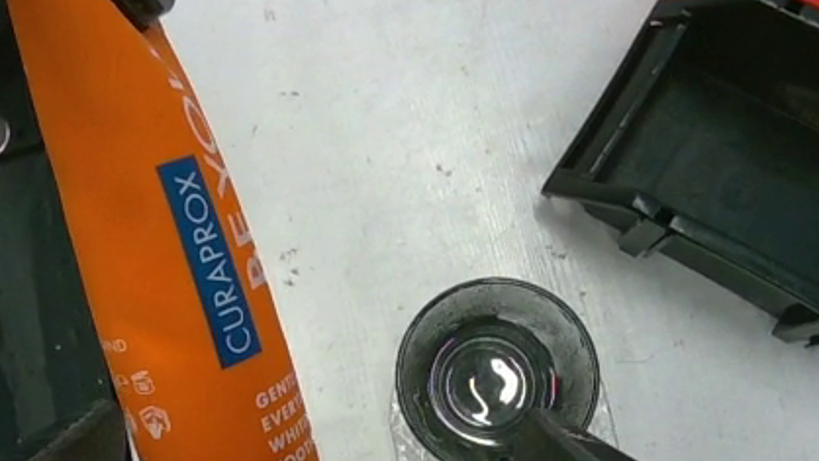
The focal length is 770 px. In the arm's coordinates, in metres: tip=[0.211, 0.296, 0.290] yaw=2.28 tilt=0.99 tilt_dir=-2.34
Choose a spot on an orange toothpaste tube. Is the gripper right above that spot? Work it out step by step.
Orange toothpaste tube: at (185, 316)
Going straight down, the gripper lands at: (315, 426)
Gap right in the picture ≈ -0.014 m
Gap up in the picture ≈ 0.016 m
Picture right, in the arm's axes = (cos(yaw), sin(yaw)) = (cos(2.28), sin(2.28)) = (-0.651, 0.759)
Picture up, in the arm's axes = (-sin(yaw), cos(yaw)) = (-0.759, -0.651)
Move = gap right × picture right + gap up × picture up = -0.014 × (-0.651, 0.759) + 0.016 × (-0.759, -0.651) = (-0.003, -0.021) m
New position = tip + move = (0.211, 0.296) + (-0.003, -0.021) = (0.208, 0.275) m
Distance to move = √((-0.003)² + (-0.021)²) = 0.021 m
Lined up (within 0.02 m)? 0.021 ≥ 0.02, so no
